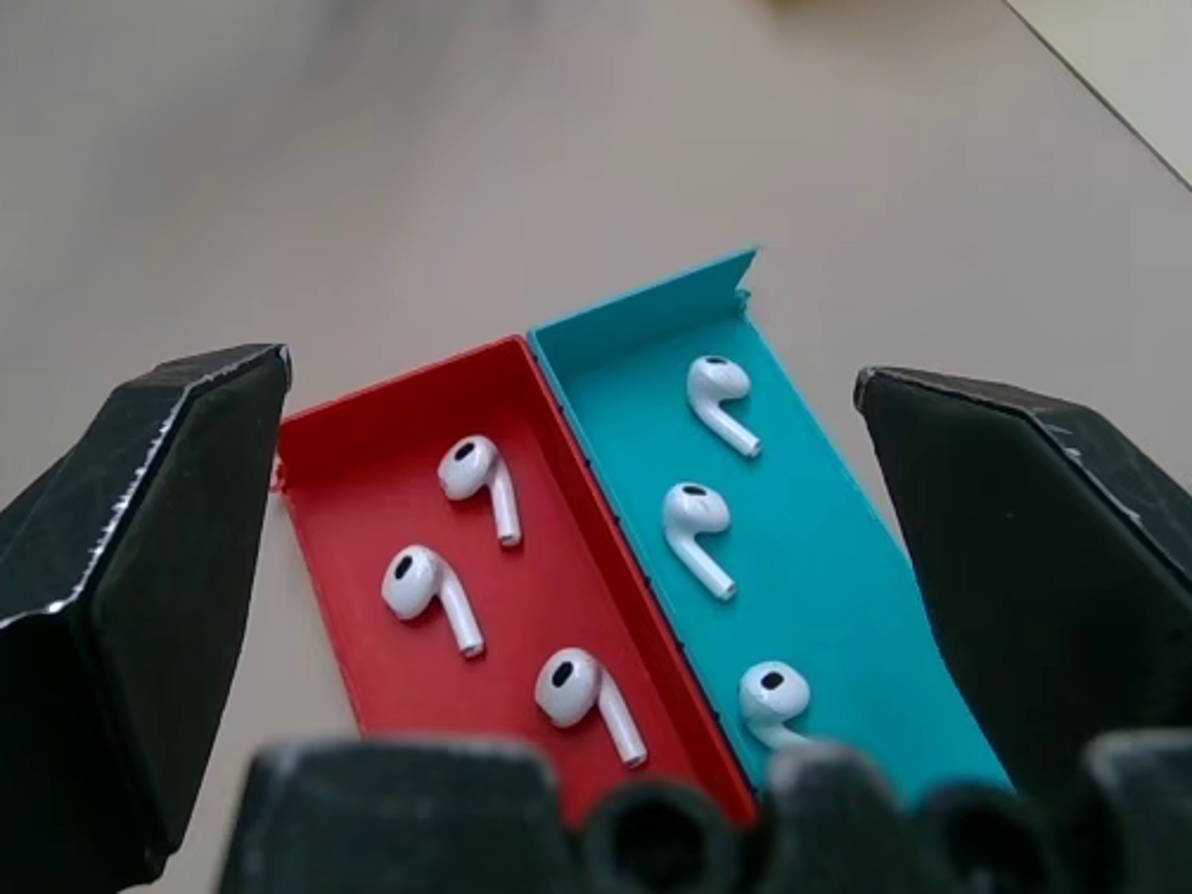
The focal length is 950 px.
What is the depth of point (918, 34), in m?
0.363
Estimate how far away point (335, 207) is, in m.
0.319
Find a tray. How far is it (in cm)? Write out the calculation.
Pixel: (363, 492)
Edges: (352, 701), (632, 560)
Apparent size = √((632 - 352)² + (701 - 560)²) = 313 px
Actual size ≈ 7.6 cm
Distance from the camera = focal length · actual size / apparent size = 950 · 7.6 / 313 = 23.1 cm
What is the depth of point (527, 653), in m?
0.229
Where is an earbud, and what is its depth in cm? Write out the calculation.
Pixel: (574, 681)
Edges: (546, 662), (643, 760)
Apparent size = √((643 - 546)² + (760 - 662)²) = 138 px
Actual size ≈ 3.0 cm
Distance from the camera = focal length · actual size / apparent size = 950 · 3.0 / 138 = 20.7 cm
